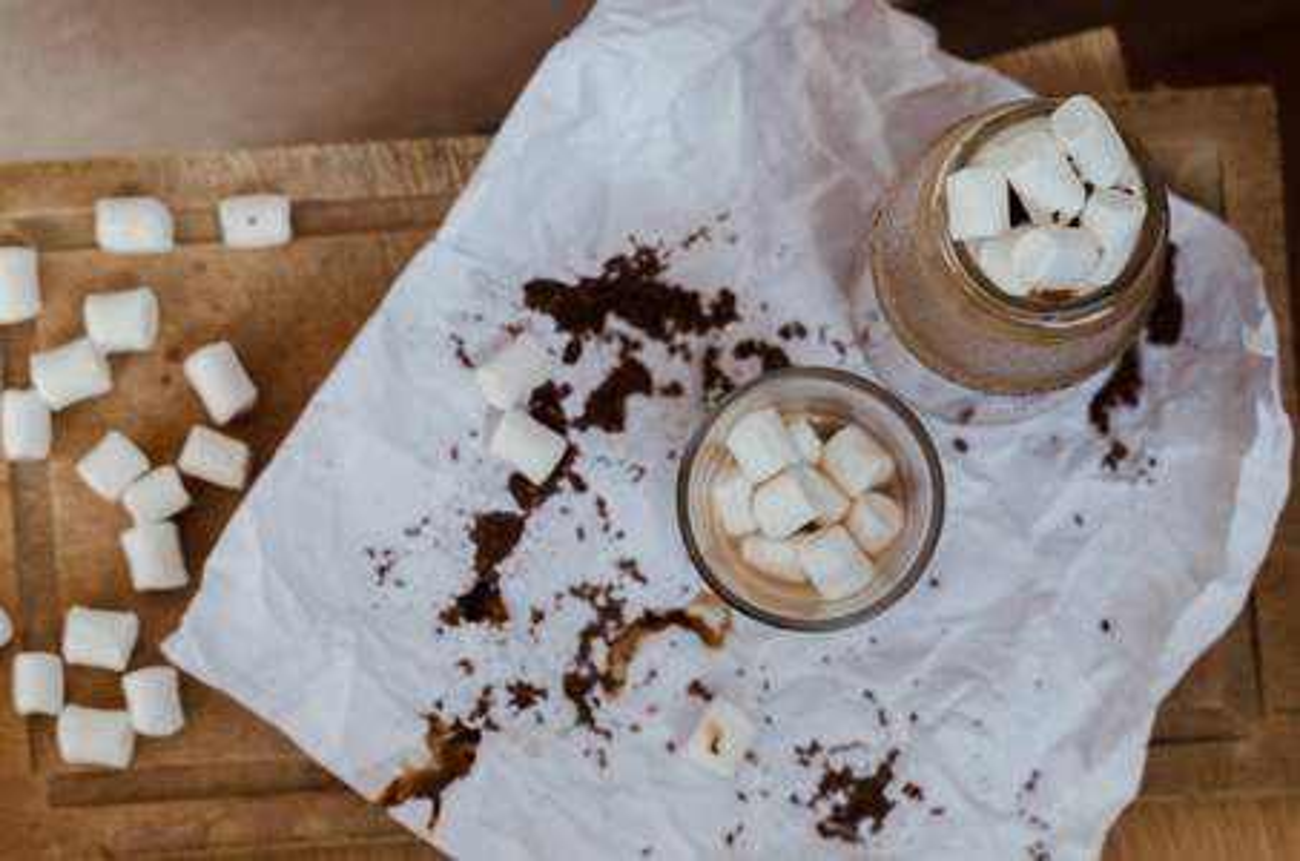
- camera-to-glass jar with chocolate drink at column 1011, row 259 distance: 56.6 cm
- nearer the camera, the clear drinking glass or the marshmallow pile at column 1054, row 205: The marshmallow pile
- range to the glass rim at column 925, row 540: 63.1 cm
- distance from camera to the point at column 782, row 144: 66.8 cm
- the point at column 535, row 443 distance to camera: 64.9 cm
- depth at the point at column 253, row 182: 67.1 cm
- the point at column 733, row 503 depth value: 64.3 cm
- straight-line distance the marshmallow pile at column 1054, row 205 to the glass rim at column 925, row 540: 11.7 cm
